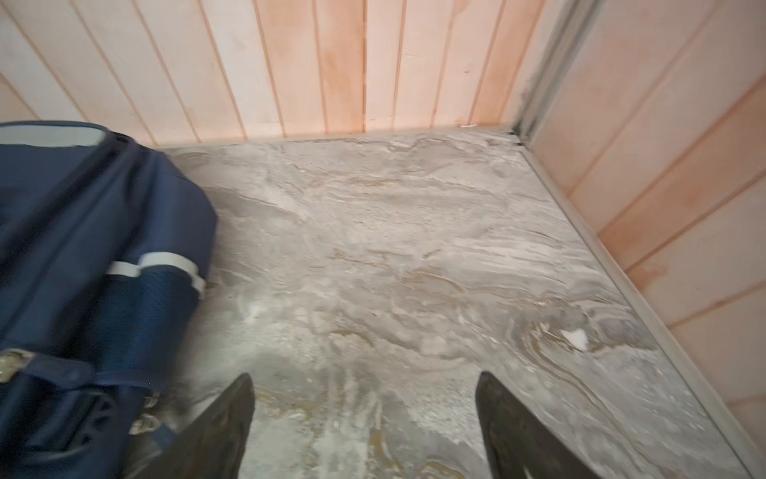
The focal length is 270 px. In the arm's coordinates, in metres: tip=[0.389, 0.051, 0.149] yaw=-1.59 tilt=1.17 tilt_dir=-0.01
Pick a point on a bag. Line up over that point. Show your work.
Bag: pixel (83, 248)
Spot straight below the gripper: (366, 435)
Offset right in the image ≈ -0.194 m
Offset up in the image ≈ 0.091 m
Image right, in the arm's axes = (cos(yaw), sin(yaw)) = (cos(-1.59), sin(-1.59)) = (-0.019, -1.000)
Image up, in the arm's axes = (-sin(yaw), cos(yaw)) = (1.000, -0.019)
Move = offset right × image right + offset up × image up = -0.194 × (-0.019, -1.000) + 0.091 × (1.000, -0.019) = (0.095, 0.192) m
Goal = tip + move = (0.389, 0.051) + (0.095, 0.192) = (0.484, 0.243) m
Length of the move = √(0.095² + 0.192²) = 0.214 m
Lined up to begin with (within 0.02 m)? 0.214 ≥ 0.02, so no
